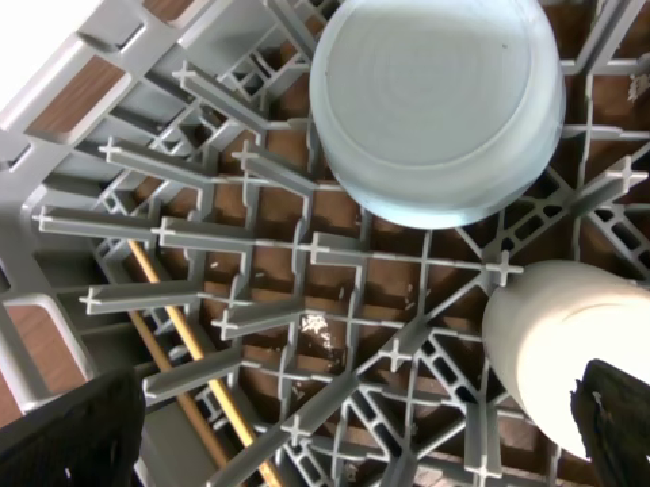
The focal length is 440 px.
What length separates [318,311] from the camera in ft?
0.875

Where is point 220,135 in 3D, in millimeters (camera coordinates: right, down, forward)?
(-68, -70, 292)

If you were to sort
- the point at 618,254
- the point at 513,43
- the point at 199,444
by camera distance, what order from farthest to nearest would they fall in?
the point at 199,444
the point at 618,254
the point at 513,43

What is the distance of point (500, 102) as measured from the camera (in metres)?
0.158

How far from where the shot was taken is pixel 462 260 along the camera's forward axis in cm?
23.8

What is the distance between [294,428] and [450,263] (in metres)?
0.117

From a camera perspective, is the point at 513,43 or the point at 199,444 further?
the point at 199,444

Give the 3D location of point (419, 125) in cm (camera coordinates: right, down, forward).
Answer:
(3.7, -4.6, 16.7)

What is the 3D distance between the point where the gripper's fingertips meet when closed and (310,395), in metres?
0.182

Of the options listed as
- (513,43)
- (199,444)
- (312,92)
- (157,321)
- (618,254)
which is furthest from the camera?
(157,321)

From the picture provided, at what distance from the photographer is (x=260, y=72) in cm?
28.3

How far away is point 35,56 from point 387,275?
1.001ft

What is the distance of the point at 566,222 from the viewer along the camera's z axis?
0.219 meters

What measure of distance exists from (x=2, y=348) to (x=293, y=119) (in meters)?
0.195

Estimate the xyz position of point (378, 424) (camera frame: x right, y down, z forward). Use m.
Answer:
(0.030, 0.101, 0.245)

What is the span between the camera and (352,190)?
0.194 m

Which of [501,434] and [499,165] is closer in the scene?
[499,165]

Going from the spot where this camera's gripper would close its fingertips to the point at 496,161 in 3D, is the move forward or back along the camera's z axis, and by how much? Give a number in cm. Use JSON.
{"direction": "forward", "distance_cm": 6.7}

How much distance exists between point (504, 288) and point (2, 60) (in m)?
0.374

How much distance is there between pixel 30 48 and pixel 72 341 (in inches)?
8.71

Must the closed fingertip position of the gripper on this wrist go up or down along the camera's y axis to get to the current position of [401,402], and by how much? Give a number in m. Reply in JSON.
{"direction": "down", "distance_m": 0.055}

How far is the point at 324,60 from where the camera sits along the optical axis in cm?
18.3

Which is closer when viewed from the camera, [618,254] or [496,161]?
[496,161]

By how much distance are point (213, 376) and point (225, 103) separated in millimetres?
150

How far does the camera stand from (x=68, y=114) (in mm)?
355

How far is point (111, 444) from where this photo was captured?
87 mm

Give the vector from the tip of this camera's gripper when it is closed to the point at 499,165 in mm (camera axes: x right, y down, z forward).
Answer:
(60, -64, 67)
